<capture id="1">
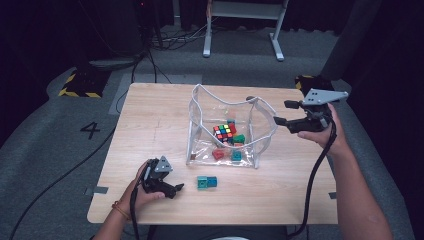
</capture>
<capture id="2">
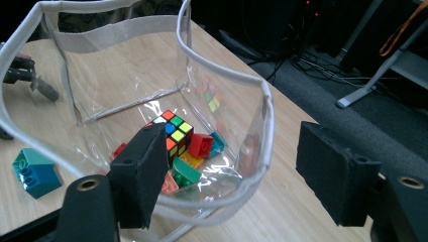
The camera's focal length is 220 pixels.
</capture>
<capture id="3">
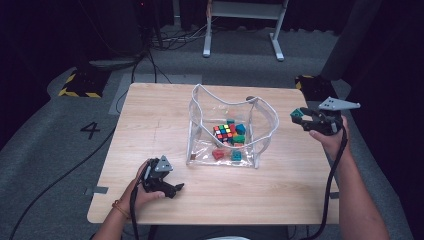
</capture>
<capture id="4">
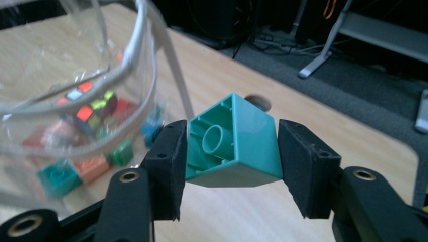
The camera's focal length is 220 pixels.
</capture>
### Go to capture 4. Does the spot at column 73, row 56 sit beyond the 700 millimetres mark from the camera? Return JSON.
{"result": false}

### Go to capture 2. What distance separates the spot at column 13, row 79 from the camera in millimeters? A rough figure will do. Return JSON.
{"result_mm": 353}

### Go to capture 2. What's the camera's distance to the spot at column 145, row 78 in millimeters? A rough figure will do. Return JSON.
{"result_mm": 474}

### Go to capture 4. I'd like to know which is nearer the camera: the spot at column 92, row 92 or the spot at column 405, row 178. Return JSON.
{"result": "spot at column 92, row 92"}

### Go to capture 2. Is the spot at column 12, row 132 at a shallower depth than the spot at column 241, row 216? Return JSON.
{"result": true}

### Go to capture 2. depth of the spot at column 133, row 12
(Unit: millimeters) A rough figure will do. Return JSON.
{"result_mm": 281}

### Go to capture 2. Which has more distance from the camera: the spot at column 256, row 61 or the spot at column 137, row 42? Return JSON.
{"result": "spot at column 256, row 61"}

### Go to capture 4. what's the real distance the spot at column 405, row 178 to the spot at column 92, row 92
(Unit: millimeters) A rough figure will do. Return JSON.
{"result_mm": 402}

